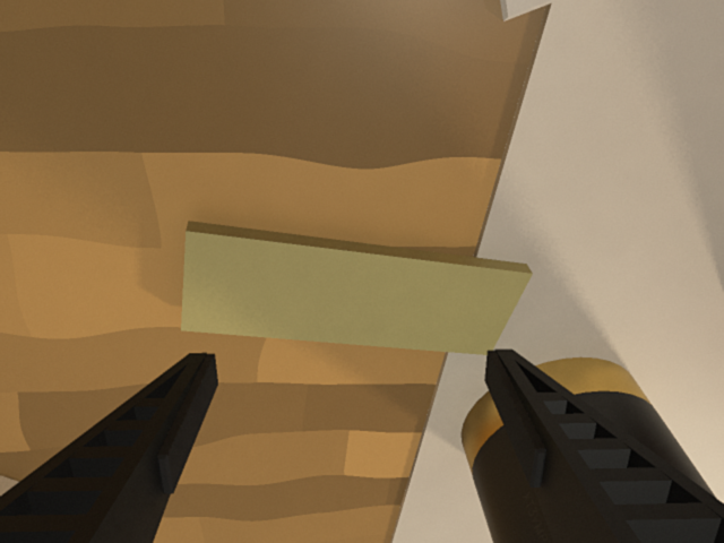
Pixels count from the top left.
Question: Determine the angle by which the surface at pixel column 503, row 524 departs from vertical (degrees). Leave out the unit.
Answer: 0

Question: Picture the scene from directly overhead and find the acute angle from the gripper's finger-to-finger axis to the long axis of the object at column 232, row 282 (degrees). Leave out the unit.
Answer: 13

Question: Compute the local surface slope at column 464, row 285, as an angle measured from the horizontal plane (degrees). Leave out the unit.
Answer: 0

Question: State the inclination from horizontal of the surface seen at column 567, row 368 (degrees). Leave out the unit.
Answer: 90

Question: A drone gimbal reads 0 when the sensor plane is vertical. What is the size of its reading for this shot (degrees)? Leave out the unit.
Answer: 52

